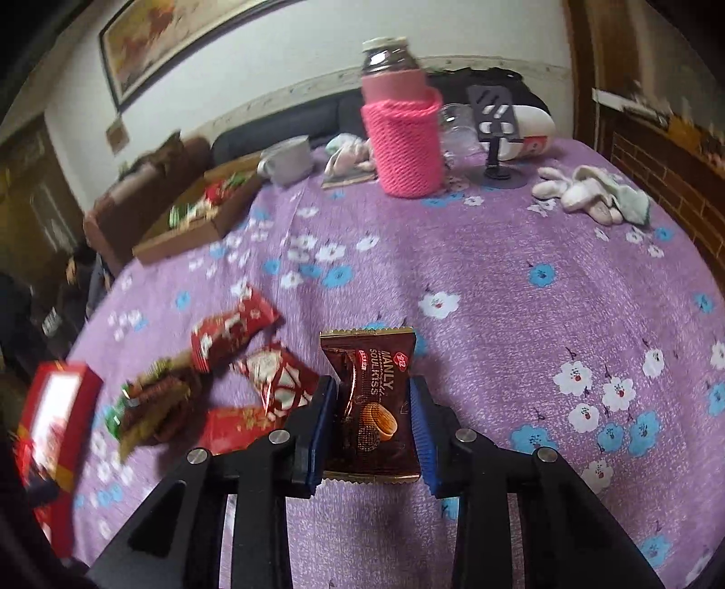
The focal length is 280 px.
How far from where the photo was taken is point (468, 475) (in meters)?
0.06

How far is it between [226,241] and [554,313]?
366 millimetres

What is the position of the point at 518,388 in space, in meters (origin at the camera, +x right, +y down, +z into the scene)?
(0.083, 0.043, 0.135)

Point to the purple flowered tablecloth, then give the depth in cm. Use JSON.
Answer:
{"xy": [499, 281], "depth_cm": 19.0}

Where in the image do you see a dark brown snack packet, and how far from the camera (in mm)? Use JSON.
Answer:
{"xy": [369, 403], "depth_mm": 108}

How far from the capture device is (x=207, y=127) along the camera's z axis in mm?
1328

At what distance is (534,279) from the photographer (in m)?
0.18

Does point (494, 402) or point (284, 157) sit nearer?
point (494, 402)

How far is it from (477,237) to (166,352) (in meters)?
0.31

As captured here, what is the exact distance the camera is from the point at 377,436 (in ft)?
0.33

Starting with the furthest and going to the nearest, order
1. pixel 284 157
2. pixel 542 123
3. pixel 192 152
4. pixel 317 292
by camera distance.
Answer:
pixel 192 152 > pixel 284 157 > pixel 542 123 > pixel 317 292

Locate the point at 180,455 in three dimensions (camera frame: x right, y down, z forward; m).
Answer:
(-0.134, 0.101, 0.144)

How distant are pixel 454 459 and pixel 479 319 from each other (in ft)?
0.39

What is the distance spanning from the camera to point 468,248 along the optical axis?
0.22m

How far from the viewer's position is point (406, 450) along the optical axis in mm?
98

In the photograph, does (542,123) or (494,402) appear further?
(542,123)

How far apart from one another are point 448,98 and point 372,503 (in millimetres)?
1500

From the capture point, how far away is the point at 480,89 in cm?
24.3

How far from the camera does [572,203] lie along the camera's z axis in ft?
0.69
